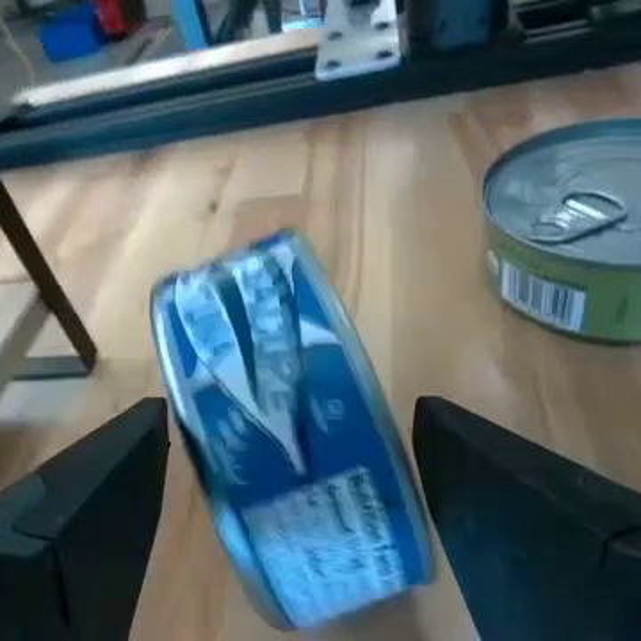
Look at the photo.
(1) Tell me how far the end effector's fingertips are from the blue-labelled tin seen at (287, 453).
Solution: 1.5 centimetres
